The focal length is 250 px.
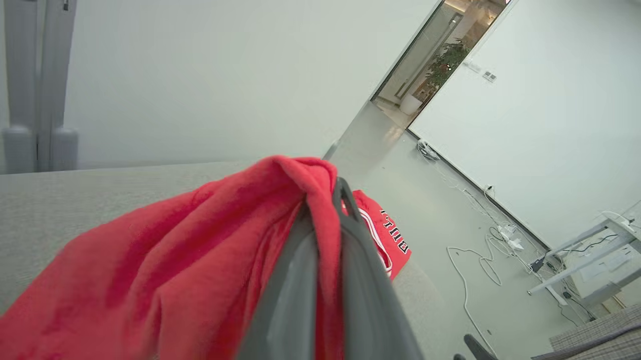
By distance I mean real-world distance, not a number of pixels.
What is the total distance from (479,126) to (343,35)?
3.452 meters

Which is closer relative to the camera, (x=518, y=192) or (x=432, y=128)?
(x=518, y=192)

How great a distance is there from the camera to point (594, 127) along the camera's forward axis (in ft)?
8.874

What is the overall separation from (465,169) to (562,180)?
3.576 feet

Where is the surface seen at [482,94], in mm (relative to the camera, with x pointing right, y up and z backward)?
(2263, 1086, -3372)

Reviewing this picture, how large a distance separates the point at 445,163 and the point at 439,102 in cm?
94.6

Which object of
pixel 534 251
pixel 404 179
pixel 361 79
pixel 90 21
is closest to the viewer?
pixel 90 21

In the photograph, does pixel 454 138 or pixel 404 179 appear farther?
pixel 454 138

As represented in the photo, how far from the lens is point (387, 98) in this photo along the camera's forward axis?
4.734 meters

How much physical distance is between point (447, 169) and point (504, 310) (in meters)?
2.291

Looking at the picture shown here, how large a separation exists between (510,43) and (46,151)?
437.6 cm

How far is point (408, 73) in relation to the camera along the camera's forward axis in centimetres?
433.8

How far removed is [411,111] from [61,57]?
15.101 ft

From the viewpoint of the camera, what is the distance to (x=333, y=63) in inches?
31.87

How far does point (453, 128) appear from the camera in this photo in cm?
362.6

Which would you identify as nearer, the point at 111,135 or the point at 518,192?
the point at 111,135

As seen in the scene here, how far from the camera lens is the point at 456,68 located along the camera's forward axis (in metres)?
3.418

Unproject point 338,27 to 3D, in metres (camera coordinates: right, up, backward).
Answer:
(0.053, 0.427, -0.716)

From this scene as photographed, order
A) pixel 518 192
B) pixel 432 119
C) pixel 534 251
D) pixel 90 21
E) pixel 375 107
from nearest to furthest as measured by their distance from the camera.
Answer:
pixel 90 21
pixel 534 251
pixel 518 192
pixel 432 119
pixel 375 107

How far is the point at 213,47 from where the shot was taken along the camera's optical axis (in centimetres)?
53.6

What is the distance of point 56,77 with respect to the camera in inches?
15.83

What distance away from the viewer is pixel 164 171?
370mm

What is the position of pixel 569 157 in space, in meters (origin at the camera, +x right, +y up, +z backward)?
(3.050, 0.175, -2.869)
